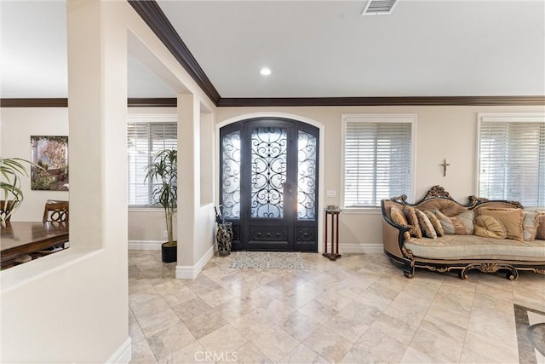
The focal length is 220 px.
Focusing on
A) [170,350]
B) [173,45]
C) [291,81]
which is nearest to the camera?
[170,350]

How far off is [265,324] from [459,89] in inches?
172

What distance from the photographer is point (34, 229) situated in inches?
105

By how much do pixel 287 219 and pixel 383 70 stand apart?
271cm

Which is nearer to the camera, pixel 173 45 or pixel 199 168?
pixel 173 45

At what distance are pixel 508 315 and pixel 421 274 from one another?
3.07 feet

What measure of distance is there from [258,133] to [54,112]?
3.71 meters

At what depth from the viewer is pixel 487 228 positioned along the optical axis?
3340 mm

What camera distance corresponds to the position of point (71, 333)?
4.11 feet

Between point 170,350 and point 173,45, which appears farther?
point 173,45

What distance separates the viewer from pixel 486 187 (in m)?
3.90

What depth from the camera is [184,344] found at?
1.86 meters

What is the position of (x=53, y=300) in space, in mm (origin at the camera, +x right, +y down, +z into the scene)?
(-1141, 616, 1154)

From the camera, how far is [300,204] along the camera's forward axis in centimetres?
411

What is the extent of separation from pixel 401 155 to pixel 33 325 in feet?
15.4

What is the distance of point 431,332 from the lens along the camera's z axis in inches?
80.4

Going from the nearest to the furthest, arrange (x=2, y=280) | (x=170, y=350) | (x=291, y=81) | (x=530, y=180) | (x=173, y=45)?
(x=2, y=280) → (x=170, y=350) → (x=173, y=45) → (x=291, y=81) → (x=530, y=180)

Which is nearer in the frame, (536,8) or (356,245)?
(536,8)

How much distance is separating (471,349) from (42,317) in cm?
298

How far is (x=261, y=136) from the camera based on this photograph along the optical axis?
4.07 meters

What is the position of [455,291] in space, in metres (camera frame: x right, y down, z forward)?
(2.26, 1.35, 2.75)

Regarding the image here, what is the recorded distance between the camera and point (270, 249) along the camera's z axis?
407 cm

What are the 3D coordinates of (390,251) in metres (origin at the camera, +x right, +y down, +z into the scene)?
(1.80, 1.07, 3.39)
